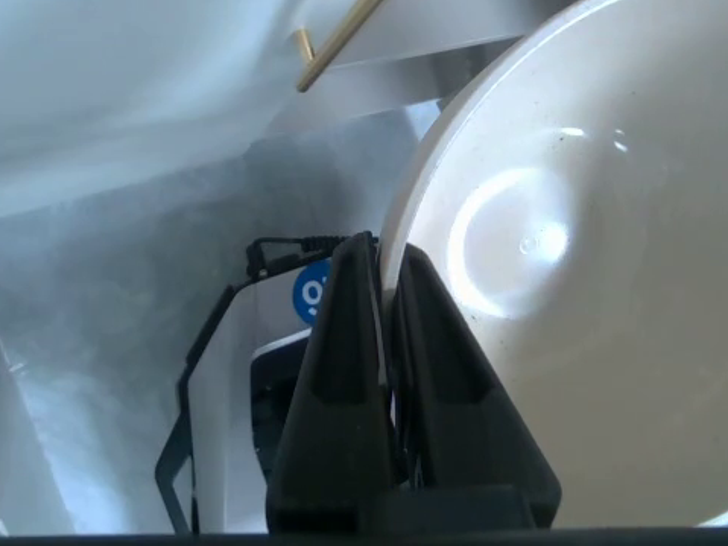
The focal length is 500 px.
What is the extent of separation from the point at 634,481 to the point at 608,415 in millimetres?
22

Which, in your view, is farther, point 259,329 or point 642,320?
point 259,329

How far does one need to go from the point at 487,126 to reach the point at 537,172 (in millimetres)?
38

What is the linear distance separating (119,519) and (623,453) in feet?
2.917

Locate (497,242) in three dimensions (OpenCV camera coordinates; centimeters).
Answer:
(4.8, -1.1, 17.9)

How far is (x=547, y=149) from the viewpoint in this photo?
0.555 ft

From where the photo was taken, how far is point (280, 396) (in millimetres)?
653

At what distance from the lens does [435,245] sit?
164 mm

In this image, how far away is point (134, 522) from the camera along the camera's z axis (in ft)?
2.698

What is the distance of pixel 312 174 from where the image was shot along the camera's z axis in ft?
2.848

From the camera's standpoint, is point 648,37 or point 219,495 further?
point 219,495

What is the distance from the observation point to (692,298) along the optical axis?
0.182 m

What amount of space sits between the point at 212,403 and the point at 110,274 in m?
0.279

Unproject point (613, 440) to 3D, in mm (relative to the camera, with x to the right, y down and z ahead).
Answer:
(87, 58, 173)

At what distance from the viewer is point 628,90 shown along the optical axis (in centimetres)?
15.7

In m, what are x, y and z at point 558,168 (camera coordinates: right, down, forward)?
(0.068, -0.037, 0.175)

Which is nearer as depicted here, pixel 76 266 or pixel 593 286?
pixel 593 286

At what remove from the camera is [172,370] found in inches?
31.59

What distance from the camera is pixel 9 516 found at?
0.580 m

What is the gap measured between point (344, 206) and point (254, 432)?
43.4cm

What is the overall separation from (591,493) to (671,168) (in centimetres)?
11.4
